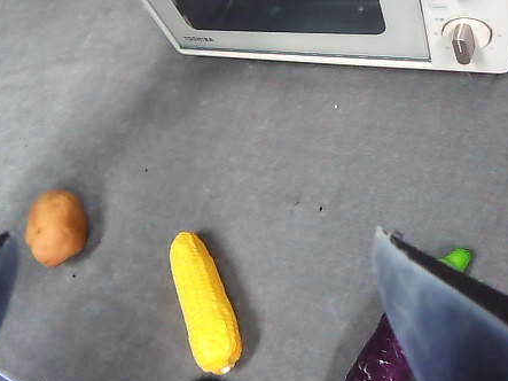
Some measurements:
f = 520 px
Aligning with the eggplant @ x=385, y=374. Lateral correction? Vertical correction, in millimetres? No need to be exact. Return JSON. Use signs: + is right and up. -> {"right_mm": 129, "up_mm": -209}
After going 91 mm forward, am I still short of the eggplant @ x=385, y=374? Return JSON. -> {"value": true}
